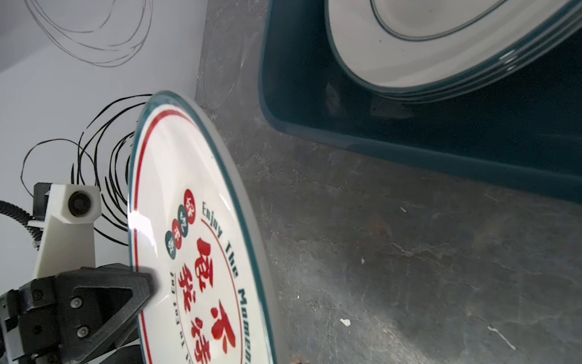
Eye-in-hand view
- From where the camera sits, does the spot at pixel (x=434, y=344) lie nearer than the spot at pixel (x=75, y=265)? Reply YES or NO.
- YES.
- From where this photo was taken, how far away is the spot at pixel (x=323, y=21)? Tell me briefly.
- About 27.7 cm.
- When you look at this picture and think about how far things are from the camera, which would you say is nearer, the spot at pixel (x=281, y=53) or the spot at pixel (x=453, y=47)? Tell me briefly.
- The spot at pixel (x=453, y=47) is closer to the camera.
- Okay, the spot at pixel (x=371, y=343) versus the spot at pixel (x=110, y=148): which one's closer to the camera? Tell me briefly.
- The nearer one is the spot at pixel (x=371, y=343).
